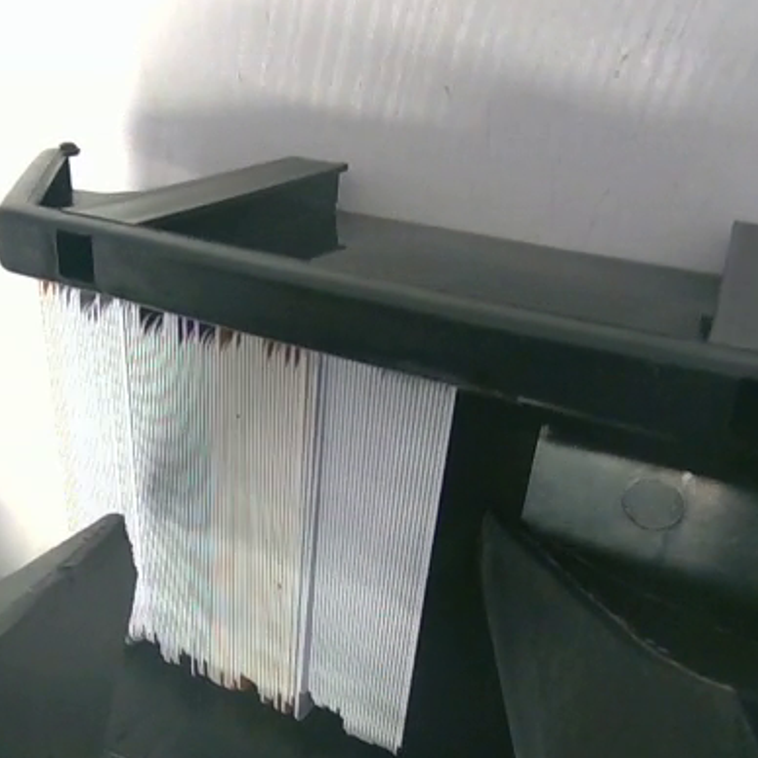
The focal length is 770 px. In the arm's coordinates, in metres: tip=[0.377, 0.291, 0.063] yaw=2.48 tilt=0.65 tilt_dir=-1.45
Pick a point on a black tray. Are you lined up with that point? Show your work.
Black tray: pixel (469, 303)
Where the gripper would land, going straight down: (297, 509)
Gap right in the image ≈ 0.041 m
Gap up in the image ≈ 0.056 m
Image right, in the arm's axes = (cos(yaw), sin(yaw)) = (cos(2.48), sin(2.48)) = (-0.789, 0.614)
Image up, in the arm's axes = (-sin(yaw), cos(yaw)) = (-0.614, -0.789)
Move = gap right * image right + gap up * image up = 0.041 * (-0.789, 0.614) + 0.056 * (-0.614, -0.789) = (-0.067, -0.019) m
Target = tip + move = (0.377, 0.291) + (-0.067, -0.019) = (0.310, 0.272) m
Distance to move = sqrt((-0.067)^2 + (-0.019)^2) = 0.070 m
Lined up (within 0.02 m)? 0.070 >= 0.02, so no
